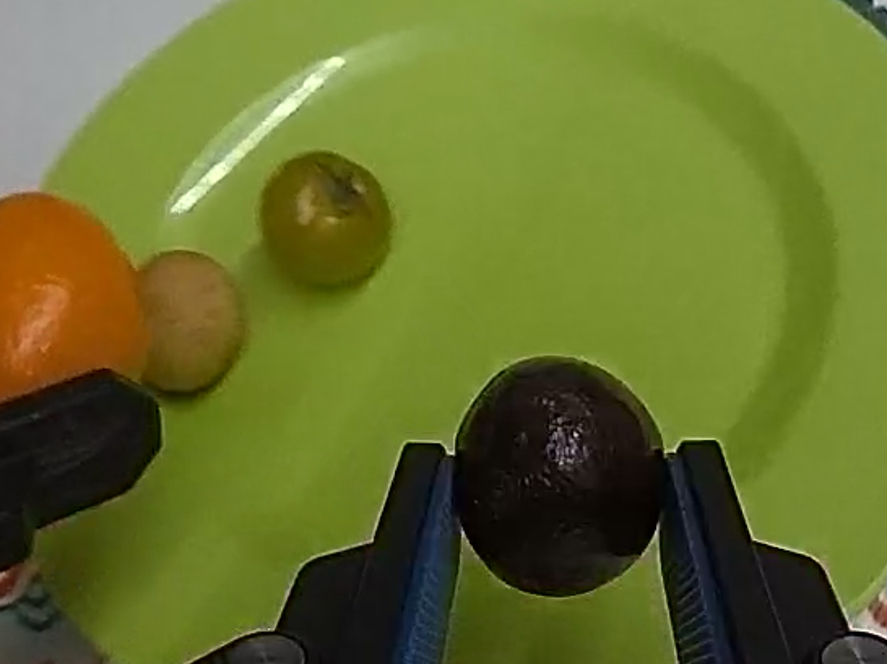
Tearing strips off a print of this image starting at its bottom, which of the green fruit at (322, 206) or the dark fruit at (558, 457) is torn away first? the dark fruit
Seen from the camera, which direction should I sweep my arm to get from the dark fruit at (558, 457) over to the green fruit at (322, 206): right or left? left
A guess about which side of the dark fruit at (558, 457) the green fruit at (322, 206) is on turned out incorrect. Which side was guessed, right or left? right
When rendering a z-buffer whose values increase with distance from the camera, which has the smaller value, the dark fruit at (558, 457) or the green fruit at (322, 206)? the dark fruit
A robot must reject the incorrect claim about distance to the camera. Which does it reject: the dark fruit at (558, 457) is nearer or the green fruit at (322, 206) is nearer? the green fruit is nearer
